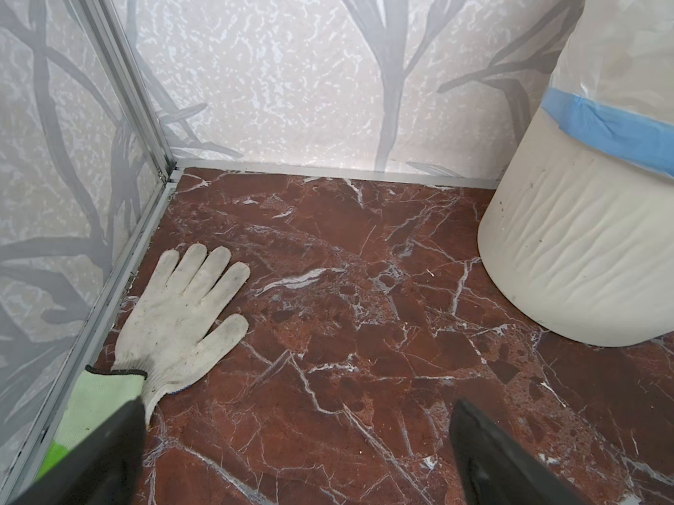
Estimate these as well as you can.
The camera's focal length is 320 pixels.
1. Can you tell me the distance from the gripper's fingers to the white glove @ (163, 346)? [millimeters] No need to be exact.
320 millimeters
